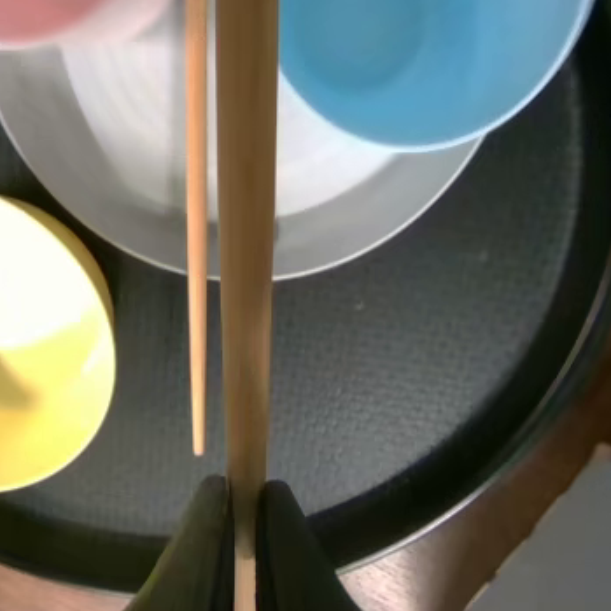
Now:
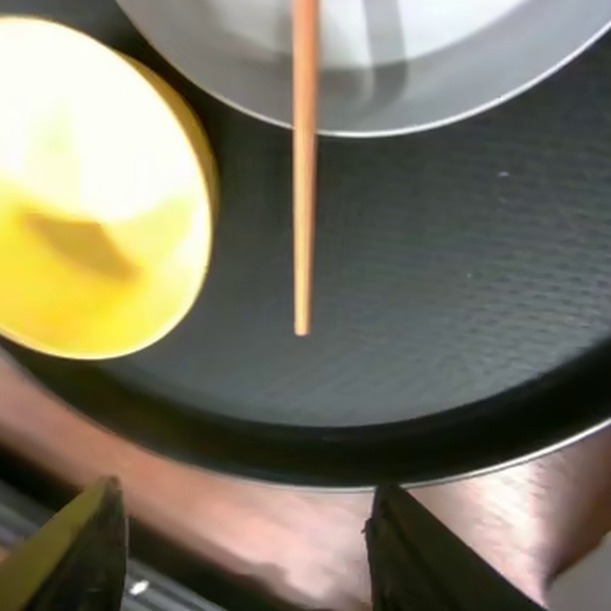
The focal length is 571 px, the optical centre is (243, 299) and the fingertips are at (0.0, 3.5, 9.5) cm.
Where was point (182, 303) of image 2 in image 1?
[89, 428]
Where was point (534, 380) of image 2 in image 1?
[397, 476]
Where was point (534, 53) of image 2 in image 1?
[379, 217]
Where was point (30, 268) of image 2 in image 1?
out of view
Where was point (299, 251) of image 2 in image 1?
[195, 376]
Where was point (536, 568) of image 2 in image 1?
out of view
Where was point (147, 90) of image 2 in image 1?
[46, 234]
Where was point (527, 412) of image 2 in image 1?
[393, 503]
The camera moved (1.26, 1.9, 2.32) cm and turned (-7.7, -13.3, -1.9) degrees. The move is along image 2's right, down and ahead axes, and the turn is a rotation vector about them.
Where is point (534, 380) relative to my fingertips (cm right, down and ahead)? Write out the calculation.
Same point in image 1: (397, 476)
Lens distortion: small
Corrected for the turn = (397, 476) rotated by (7.7, 13.3, 1.9) degrees = (538, 414)
Parallax in y = 414 − 380 = 34 px
Pixels from centre = 414 − 299 = 115 px
Depth = (focal length × move down − pixels from centre × move ahead) ÷ parallax = (571 × 1.9 − 115 × 2.32) ÷ 34 = (1084.9 − 266.8) ÷ 34 = 818.1 ÷ 34 = 24.1 cm
Right of the camera = (x − centre x) × depth ÷ focal length = (534 − 243) × 24.1 ÷ 571 = 12.3 cm
Down from the camera = (y − centre y) × depth ÷ focal length = (380 − 299) × 24.1 ÷ 571 = 3.4 cm
From the fingertips = (right, down, depth) − fingertips = (12.3, 3.4, 24.1) − (0.0, 3.5, 9.5) = (12.3, -0.1, 14.6) cm
Between the fingers? no
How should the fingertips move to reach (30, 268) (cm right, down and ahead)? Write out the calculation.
Same point in image 1: out of view, so can't triangulate
Depth ≈ 24.5 cm
Right of the camera = (x − centre x) × depth ÷ focal length = (30 − 243) × 24.5 ÷ 571 = -9.1 cm
Down from the camera = (y − centre y) × depth ÷ focal length = (268 − 299) × 24.5 ÷ 571 = -1.3 cm
From the fingertips = (right, down, depth) − fingertips = (-9.1, -1.3, 24.5) − (0.0, 3.5, 9.5) = (-9.1, -4.8, 15.0) cm
Between the fingers? no
